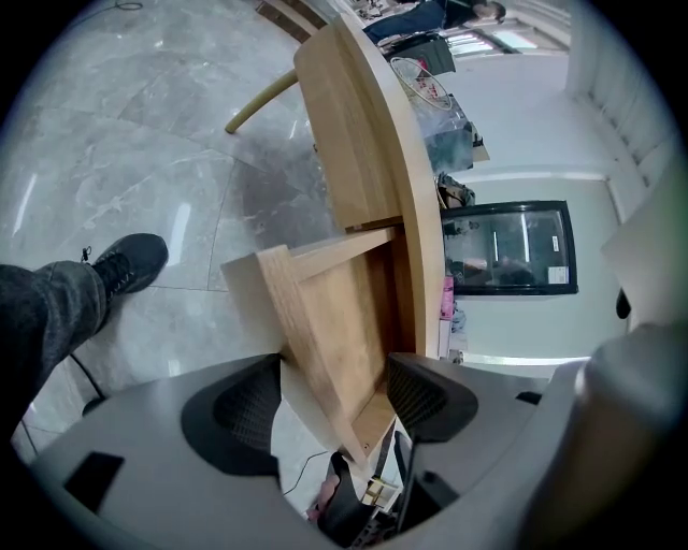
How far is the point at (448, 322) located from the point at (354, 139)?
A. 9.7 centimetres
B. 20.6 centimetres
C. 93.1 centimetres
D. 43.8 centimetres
D.
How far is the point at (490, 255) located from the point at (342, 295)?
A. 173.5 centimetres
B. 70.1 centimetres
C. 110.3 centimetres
B.
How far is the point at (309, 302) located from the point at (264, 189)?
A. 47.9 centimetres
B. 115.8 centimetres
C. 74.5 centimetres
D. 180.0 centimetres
A.
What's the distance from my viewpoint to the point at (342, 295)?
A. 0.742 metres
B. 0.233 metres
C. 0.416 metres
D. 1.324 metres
B.
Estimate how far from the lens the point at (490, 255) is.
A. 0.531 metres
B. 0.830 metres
A.
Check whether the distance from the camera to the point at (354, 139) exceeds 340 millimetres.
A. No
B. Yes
A.
